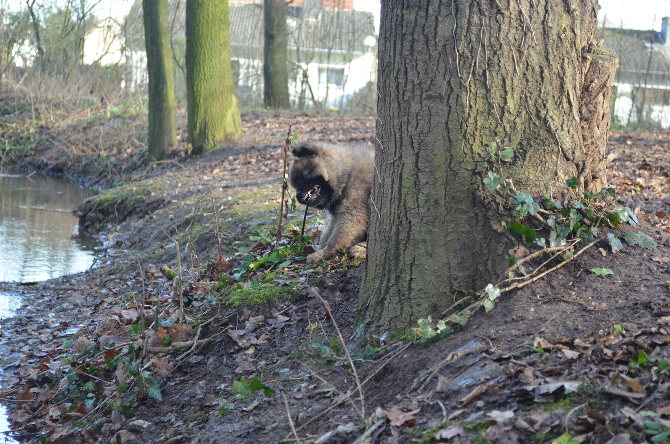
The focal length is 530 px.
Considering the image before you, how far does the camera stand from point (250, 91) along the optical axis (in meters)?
28.9

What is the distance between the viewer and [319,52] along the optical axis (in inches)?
1117

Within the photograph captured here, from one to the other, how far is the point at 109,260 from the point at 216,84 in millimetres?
6914

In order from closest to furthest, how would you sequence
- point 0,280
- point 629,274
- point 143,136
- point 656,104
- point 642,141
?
1. point 629,274
2. point 0,280
3. point 642,141
4. point 143,136
5. point 656,104

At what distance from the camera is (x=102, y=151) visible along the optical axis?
18.3 meters

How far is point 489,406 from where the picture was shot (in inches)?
102

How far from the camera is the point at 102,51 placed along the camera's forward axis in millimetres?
25062

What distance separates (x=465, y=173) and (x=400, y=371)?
1380 mm

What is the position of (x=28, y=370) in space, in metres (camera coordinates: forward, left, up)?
(5.24, 3.01, -1.46)

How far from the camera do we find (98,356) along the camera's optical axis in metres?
4.91

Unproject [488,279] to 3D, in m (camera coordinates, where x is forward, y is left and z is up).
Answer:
(3.60, -1.03, -0.39)

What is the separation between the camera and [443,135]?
3.64m

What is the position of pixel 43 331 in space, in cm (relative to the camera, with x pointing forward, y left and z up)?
(638, 349, -131)

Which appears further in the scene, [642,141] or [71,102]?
[71,102]

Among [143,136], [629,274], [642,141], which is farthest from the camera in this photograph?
[143,136]

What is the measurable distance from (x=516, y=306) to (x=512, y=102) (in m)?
1.35

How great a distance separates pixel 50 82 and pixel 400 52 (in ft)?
72.6

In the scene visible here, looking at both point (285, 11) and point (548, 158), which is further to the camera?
point (285, 11)

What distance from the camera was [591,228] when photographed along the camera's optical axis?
3.61 metres

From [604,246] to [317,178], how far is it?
2.96 metres

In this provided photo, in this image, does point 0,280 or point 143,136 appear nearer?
point 0,280

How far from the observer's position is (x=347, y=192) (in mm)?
5684

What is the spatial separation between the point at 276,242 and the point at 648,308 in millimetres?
3909
